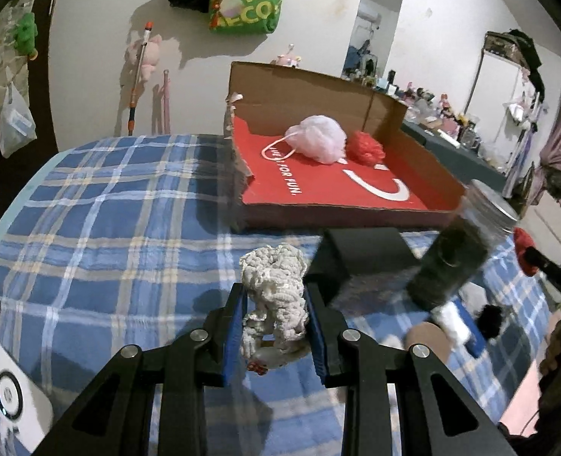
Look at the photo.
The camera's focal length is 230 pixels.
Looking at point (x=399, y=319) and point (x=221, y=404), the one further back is point (x=399, y=319).
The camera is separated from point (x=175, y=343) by 69 millimeters.
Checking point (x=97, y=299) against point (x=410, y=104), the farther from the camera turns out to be point (x=410, y=104).
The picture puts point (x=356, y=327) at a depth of 170 millimeters.
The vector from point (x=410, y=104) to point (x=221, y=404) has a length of 1477 millimeters.
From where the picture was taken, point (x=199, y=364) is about 65 millimeters away.
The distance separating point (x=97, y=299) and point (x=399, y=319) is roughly 257 millimeters.
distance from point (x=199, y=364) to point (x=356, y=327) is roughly 141 millimeters
